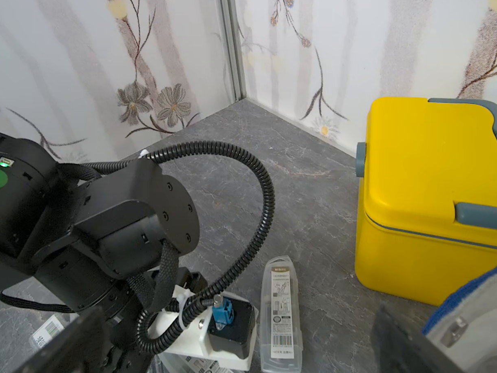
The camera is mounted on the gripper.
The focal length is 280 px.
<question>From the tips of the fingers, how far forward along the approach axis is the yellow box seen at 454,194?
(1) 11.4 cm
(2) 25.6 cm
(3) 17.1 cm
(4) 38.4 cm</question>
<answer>(3)</answer>
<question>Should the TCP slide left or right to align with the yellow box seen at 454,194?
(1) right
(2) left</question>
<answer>(1)</answer>
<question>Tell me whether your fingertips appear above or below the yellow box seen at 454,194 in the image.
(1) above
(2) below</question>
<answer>(2)</answer>
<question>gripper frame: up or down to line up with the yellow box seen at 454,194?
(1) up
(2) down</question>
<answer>(2)</answer>
